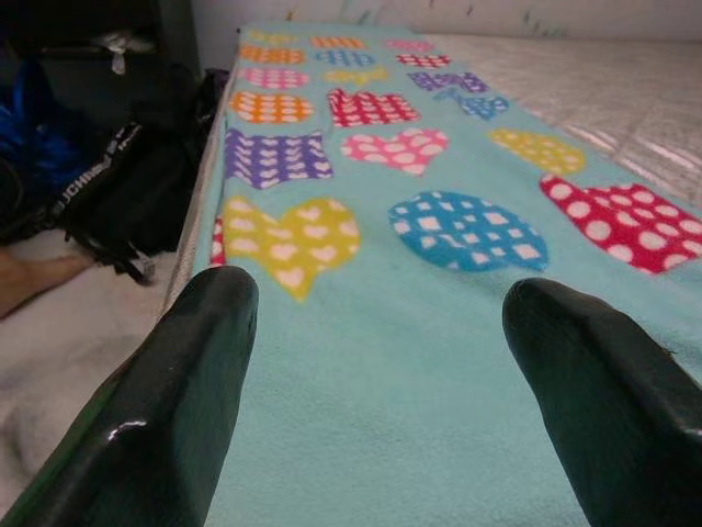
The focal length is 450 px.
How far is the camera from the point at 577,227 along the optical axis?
1.293 ft

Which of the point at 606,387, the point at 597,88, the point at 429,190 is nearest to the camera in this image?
the point at 606,387

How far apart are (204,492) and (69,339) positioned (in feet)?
2.948

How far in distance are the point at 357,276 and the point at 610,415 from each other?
254 mm

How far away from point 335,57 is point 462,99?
340mm

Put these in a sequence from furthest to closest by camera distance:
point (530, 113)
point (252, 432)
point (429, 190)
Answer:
point (530, 113), point (429, 190), point (252, 432)

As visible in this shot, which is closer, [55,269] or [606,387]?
[606,387]

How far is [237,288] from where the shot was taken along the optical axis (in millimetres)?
92

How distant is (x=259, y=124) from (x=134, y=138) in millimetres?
573

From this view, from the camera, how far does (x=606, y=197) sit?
0.458 m

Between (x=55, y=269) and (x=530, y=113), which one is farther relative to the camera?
(x=55, y=269)

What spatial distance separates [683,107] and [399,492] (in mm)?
911

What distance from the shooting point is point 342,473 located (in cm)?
19.7

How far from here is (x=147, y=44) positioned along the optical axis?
0.946 metres

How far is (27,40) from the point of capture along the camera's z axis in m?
0.888

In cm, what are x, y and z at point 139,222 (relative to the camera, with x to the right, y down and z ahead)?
(-46.7, -8.0, 97.4)

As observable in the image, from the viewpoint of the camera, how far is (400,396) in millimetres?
233

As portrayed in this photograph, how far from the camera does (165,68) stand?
97.7 cm

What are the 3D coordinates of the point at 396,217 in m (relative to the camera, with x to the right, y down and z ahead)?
(0.038, -0.036, 0.386)

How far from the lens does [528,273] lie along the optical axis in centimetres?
33.0

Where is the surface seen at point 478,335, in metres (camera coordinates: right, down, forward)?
(0.078, 0.047, 0.274)

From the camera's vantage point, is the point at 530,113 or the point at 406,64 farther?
the point at 406,64

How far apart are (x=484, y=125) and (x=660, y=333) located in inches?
16.18
